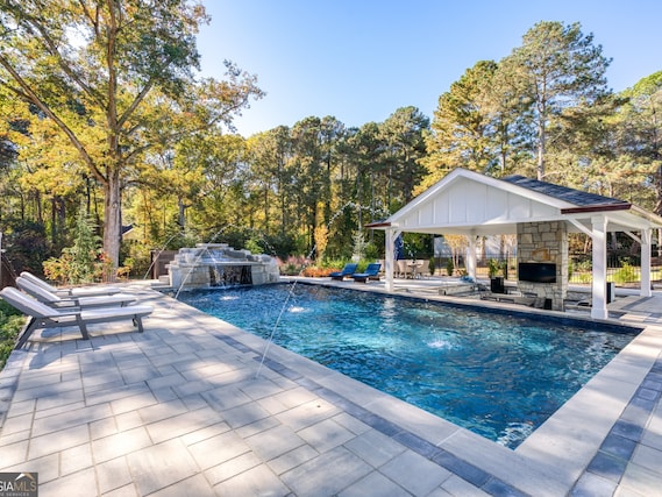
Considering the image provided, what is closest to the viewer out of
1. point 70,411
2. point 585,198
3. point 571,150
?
point 70,411

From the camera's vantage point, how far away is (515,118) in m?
17.3

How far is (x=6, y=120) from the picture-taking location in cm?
1262

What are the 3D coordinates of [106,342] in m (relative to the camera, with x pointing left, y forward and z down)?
(3.52, 5.07, 1.48)

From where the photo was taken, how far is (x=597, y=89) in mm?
15462

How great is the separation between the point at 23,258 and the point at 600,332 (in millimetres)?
23285

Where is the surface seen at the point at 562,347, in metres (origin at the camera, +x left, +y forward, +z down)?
(-3.95, 5.38, 1.69)

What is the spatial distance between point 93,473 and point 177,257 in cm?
1210

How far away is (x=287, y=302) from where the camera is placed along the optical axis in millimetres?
10047

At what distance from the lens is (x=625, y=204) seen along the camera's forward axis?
20.0 ft

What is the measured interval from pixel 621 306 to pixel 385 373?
7413 mm

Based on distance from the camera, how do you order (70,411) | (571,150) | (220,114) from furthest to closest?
(571,150) > (220,114) > (70,411)

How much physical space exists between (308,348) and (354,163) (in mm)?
22437

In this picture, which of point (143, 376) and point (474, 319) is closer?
point (143, 376)

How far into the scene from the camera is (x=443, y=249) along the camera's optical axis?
25.5m

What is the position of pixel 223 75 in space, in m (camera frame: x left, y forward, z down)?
(4.83, 14.51, -7.83)

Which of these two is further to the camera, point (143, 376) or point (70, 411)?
point (143, 376)

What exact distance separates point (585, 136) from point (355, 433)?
2200 cm

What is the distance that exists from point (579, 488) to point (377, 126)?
27.1 m

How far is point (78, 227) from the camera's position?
41.5 feet

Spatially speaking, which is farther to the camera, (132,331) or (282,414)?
(132,331)

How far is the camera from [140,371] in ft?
12.5

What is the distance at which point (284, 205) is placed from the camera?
27.2m
